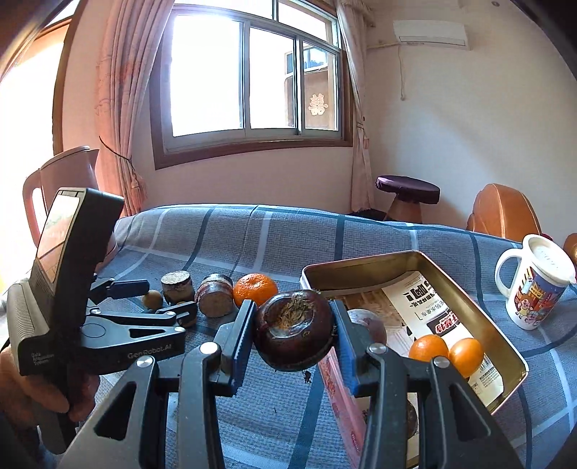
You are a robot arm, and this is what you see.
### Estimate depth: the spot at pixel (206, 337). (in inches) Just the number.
7.6

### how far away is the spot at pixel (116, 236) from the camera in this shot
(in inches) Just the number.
15.5

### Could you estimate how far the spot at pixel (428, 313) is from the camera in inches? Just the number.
7.9

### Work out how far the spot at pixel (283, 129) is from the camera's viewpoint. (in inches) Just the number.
59.1

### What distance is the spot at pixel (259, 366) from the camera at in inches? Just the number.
6.7

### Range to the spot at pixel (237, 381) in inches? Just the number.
2.8

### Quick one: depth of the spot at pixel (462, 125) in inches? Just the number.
55.1

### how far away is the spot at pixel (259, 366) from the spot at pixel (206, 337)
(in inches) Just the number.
2.5

